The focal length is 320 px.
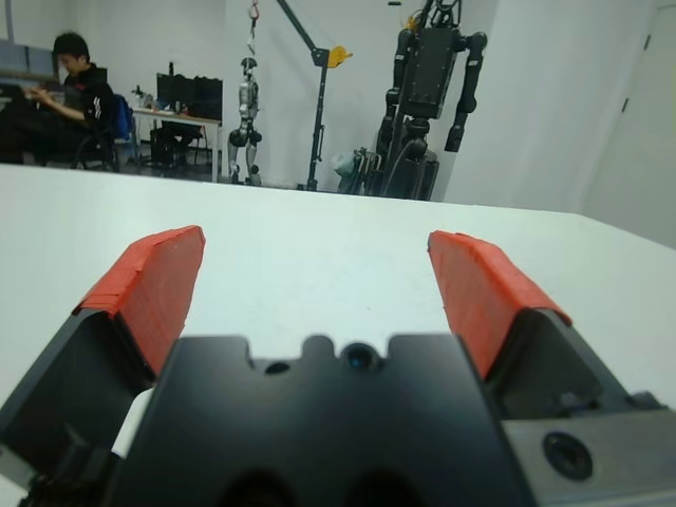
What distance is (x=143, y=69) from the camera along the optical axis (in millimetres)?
3738

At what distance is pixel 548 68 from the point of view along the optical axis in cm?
300.2

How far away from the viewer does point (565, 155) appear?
10.976ft

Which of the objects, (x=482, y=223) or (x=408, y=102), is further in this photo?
(x=408, y=102)

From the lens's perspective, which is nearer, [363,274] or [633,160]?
[363,274]

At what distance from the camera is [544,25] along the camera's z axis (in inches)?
112.53

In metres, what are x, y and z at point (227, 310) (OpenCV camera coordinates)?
(-0.072, 0.034, 0.250)

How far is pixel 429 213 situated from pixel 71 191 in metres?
0.681

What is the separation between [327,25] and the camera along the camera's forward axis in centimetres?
342.6

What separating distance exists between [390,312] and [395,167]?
2962 mm

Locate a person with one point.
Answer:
[66, 86]

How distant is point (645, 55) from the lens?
2928mm

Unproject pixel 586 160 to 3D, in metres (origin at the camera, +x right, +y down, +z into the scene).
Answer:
(2.878, -1.149, 3.372)

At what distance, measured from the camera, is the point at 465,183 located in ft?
11.251

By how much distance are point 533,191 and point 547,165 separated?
29.2 cm

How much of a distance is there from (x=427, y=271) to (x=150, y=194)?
19.03 inches

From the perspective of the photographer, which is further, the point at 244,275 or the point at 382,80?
the point at 382,80

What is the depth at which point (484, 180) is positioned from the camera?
3423 millimetres
